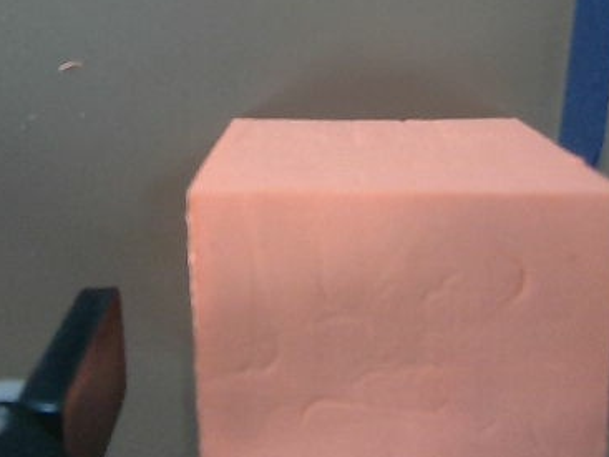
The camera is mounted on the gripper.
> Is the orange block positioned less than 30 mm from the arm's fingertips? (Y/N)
N
